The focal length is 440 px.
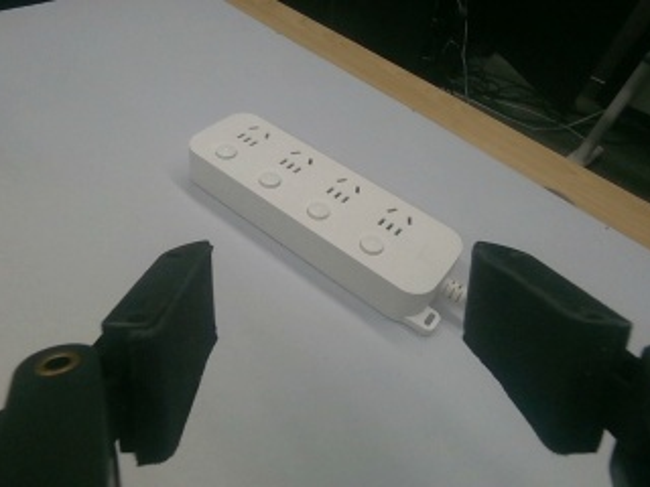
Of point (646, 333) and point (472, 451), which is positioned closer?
point (472, 451)

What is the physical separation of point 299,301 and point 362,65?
36.3cm

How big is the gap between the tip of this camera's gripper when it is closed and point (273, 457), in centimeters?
14.4

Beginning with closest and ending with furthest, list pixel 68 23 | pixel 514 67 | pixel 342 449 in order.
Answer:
pixel 342 449, pixel 68 23, pixel 514 67

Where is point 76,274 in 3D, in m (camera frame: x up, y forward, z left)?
(-0.020, 0.262, 0.154)

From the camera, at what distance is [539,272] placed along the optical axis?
8.8 cm

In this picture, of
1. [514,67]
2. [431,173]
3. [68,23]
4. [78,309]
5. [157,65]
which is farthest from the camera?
[514,67]

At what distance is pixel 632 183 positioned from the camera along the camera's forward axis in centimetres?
168.2

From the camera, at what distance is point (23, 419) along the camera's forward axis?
51 millimetres

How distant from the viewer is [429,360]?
10.52 inches

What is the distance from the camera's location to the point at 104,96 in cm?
38.9

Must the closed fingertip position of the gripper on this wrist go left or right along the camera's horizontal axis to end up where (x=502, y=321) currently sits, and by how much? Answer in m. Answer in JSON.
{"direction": "right", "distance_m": 0.035}

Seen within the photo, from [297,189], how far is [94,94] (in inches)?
9.24

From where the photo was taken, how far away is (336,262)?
0.279 meters

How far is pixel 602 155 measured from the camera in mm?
1780

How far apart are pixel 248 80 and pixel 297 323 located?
11.21 inches

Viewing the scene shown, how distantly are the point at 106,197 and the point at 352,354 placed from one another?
20.5 cm

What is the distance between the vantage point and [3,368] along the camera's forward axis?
218 millimetres

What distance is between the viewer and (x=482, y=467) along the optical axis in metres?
0.231

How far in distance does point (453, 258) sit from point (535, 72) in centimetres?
182.4

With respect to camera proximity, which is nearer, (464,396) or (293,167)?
(464,396)

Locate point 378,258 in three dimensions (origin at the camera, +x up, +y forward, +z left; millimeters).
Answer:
(-9, 269, -32)

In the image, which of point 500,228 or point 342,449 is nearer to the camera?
point 342,449

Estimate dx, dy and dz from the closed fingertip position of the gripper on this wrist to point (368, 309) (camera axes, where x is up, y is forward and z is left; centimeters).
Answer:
(-3.5, 17.0, -2.7)

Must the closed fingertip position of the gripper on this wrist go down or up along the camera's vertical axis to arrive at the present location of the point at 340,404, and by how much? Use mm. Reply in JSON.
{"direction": "down", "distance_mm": 81}

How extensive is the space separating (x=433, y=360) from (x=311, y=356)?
0.240ft

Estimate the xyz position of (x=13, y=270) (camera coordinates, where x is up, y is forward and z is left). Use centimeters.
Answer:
(-1.7, 25.6, 19.1)
